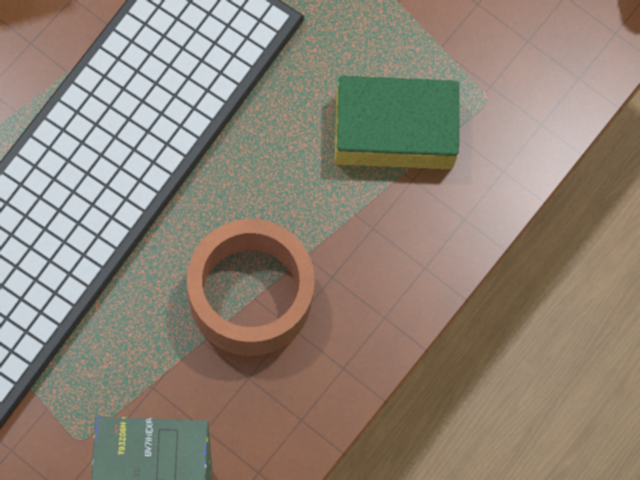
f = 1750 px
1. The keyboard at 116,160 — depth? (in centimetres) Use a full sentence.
The keyboard at 116,160 lies at roughly 142 centimeters from the camera.
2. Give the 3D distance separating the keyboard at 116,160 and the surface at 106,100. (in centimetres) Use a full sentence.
From the keyboard at 116,160 to the surface at 106,100 it is 5 centimeters.
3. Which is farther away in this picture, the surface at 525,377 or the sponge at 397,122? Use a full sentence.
Of the surface at 525,377 and the sponge at 397,122, the one farther from the camera is the surface at 525,377.
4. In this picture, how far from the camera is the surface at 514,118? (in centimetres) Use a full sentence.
The image puts the surface at 514,118 at a depth of 146 centimeters.
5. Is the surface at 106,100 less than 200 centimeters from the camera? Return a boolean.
true
